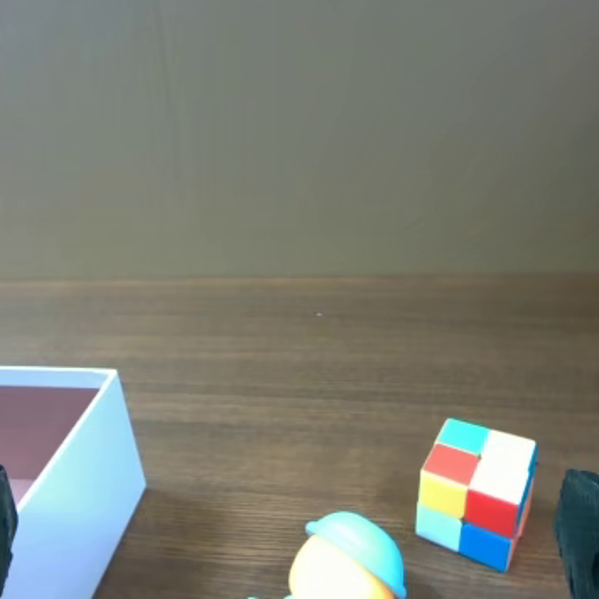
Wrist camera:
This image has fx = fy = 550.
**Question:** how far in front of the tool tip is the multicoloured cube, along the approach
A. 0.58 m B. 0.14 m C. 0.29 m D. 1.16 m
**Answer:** B

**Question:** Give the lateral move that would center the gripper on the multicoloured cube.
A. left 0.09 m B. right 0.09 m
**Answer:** B

